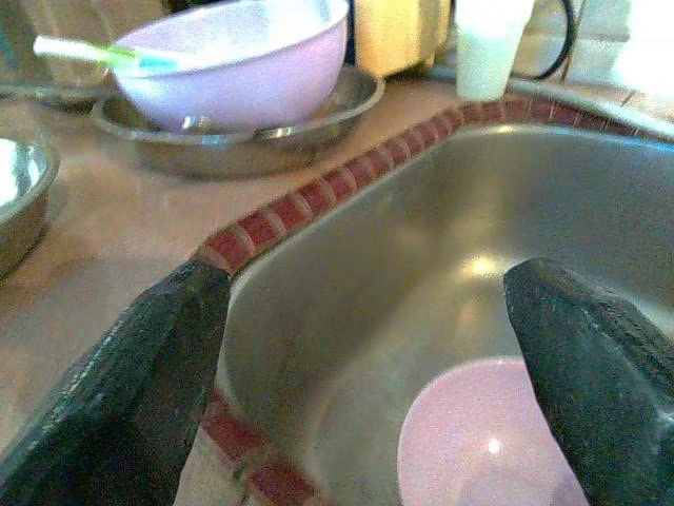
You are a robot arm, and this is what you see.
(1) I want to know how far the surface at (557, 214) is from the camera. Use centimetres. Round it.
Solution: 32cm
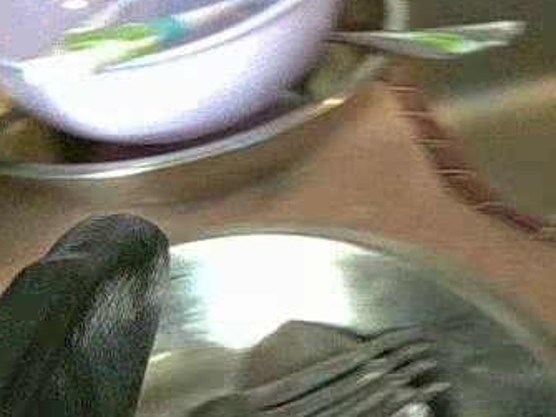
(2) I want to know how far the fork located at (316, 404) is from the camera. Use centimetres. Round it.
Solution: 16cm
